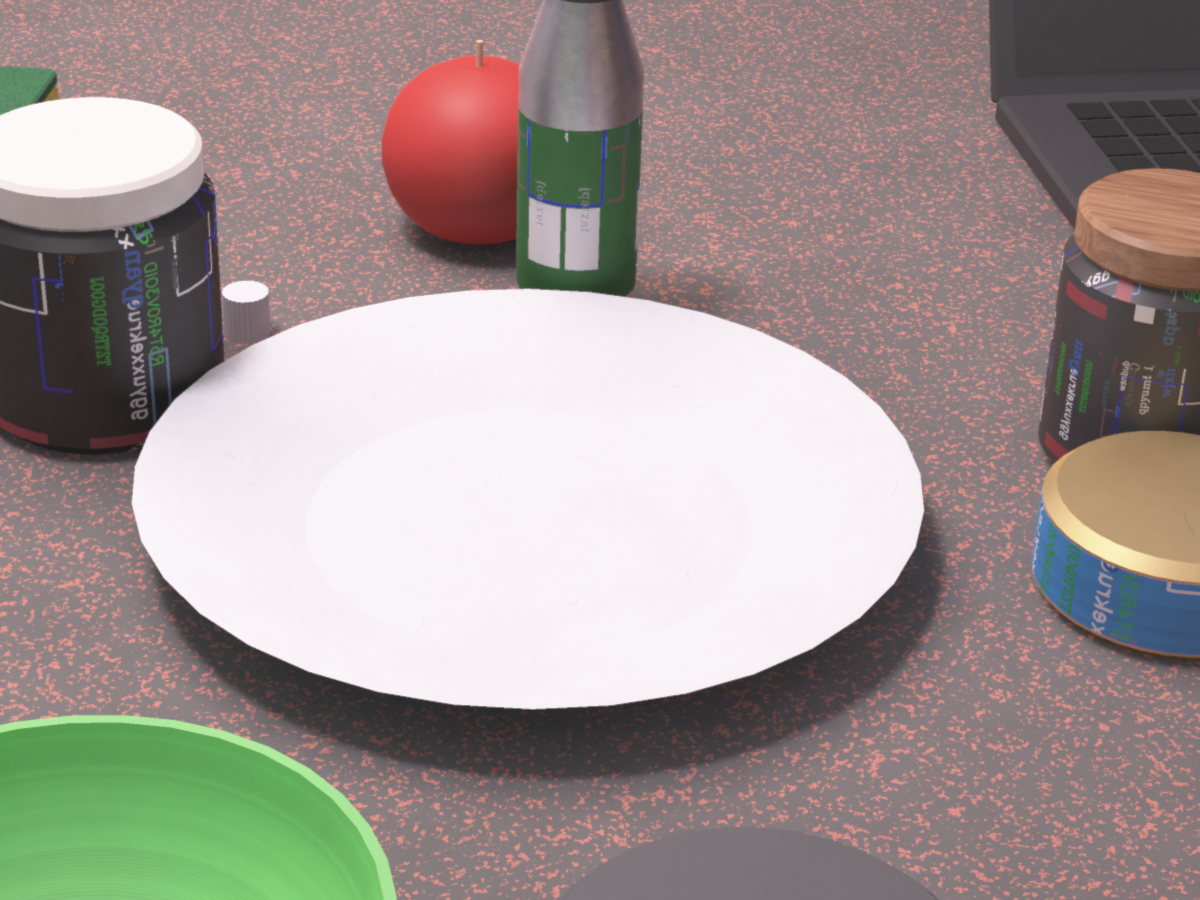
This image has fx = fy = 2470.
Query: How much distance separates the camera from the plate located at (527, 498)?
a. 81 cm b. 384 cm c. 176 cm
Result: a
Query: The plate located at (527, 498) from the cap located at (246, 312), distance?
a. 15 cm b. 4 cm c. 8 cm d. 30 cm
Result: a
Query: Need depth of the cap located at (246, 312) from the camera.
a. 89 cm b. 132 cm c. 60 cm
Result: a
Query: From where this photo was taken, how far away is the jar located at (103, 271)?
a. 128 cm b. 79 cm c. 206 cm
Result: b
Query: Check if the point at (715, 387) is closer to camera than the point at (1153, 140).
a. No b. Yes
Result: b
